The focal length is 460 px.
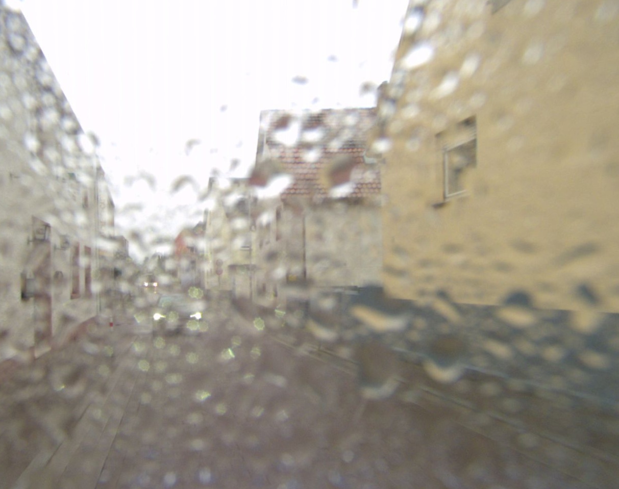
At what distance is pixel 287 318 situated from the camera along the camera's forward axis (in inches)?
744

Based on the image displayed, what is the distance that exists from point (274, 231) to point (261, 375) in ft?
42.2

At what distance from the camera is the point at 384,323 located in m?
10.3

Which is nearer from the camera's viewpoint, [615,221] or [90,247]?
[615,221]

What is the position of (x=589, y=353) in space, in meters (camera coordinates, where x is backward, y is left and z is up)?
(-6.00, -3.00, -1.27)

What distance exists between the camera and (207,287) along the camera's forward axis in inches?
2062

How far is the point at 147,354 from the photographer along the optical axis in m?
11.3

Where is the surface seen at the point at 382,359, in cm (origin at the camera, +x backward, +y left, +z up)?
(-1029, -141, -248)

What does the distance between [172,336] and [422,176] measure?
1035 centimetres

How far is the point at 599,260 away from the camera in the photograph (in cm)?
588

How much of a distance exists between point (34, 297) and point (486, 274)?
8.41 metres

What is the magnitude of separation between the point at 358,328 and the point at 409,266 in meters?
2.72

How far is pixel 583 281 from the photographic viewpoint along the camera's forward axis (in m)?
6.08

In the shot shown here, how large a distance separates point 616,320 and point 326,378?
4.46 m

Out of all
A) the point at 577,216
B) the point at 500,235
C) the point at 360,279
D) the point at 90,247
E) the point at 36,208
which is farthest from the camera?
the point at 360,279

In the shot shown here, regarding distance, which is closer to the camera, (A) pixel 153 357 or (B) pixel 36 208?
(B) pixel 36 208

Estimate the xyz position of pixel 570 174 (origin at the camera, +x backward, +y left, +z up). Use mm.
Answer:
(-6294, -2829, 741)

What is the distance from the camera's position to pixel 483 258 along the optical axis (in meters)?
7.55

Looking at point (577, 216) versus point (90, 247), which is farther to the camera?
point (90, 247)

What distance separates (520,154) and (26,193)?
7807 mm

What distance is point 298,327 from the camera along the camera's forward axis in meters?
17.7

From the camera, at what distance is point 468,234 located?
7.83 m

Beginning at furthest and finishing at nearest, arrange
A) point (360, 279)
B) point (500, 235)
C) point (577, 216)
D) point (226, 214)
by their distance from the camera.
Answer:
1. point (226, 214)
2. point (360, 279)
3. point (500, 235)
4. point (577, 216)
